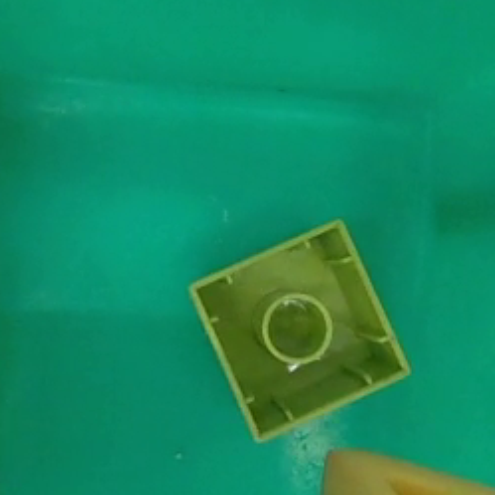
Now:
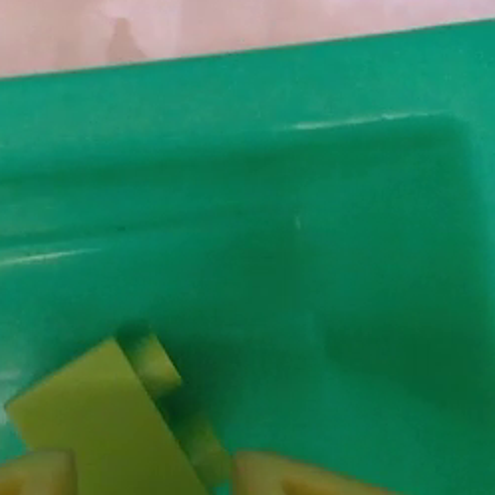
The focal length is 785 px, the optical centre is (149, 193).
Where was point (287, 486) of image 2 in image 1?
on the gripper
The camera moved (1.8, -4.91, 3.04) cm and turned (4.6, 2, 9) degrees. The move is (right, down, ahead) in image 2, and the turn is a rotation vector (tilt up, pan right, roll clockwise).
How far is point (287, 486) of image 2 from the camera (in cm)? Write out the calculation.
Match in image 1: it moves with the camera, so can't triangulate
Depth by eye ≈ 8.0 cm
